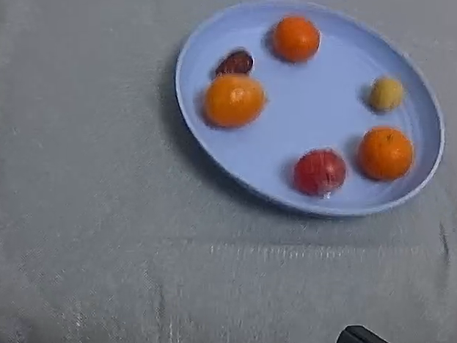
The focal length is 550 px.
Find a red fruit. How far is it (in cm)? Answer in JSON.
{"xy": [318, 173], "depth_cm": 33.3}
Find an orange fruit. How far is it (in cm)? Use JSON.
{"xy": [384, 153], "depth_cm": 34.5}
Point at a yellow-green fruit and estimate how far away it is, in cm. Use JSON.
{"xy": [388, 93], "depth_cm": 37.9}
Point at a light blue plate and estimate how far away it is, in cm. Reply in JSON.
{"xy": [315, 106], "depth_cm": 38.7}
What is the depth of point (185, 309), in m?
0.311
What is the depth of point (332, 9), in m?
0.461
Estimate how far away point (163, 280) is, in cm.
31.9
